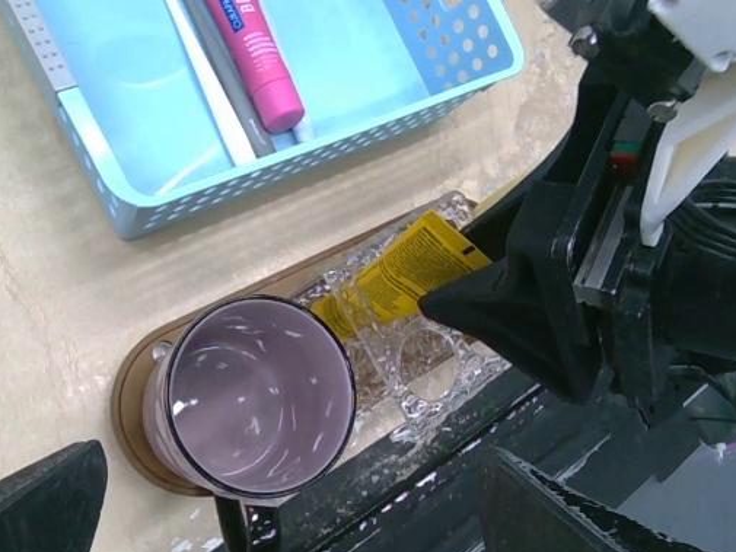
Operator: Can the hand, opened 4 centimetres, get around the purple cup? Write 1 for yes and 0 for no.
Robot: 0
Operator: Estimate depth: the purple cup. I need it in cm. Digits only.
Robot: 35.6
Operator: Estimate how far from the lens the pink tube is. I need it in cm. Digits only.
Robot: 39.8
